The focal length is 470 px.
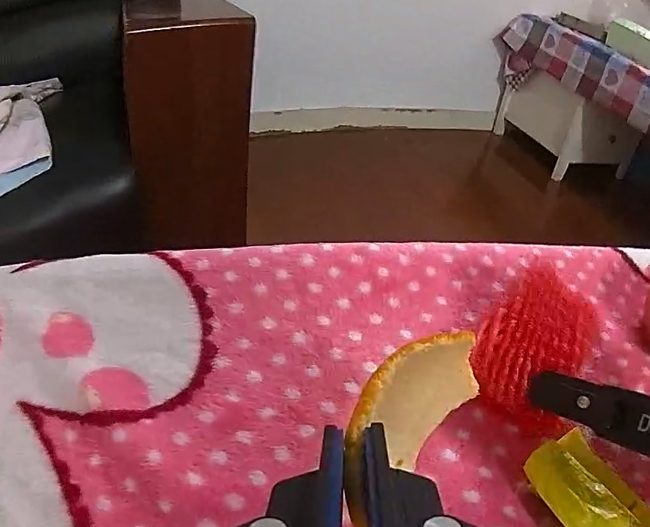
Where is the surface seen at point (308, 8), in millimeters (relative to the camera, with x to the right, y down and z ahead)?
(-59, -782, 1302)

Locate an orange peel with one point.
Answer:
(421, 396)

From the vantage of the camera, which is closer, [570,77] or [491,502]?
[491,502]

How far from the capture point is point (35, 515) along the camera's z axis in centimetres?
15.0

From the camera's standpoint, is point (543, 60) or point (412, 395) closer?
point (412, 395)

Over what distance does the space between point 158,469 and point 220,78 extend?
57.0 cm

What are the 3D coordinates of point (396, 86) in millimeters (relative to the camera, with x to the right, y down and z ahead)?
(243, -633, 1590)

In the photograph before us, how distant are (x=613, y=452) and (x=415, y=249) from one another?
0.545 feet

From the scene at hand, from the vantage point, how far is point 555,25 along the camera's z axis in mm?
1398

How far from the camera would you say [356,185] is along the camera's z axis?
135.2cm

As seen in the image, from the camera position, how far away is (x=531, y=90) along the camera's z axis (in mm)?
1593

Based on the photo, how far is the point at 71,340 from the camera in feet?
0.711

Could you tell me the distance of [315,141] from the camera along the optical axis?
1.535 m

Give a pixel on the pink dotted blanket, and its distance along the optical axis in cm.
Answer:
(205, 353), 22.4 cm

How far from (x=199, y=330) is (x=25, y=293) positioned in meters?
0.110

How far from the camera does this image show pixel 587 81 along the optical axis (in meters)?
1.309

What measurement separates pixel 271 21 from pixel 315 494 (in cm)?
144.5

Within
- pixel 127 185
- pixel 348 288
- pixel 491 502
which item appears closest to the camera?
pixel 491 502

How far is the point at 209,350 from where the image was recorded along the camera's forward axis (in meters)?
0.226
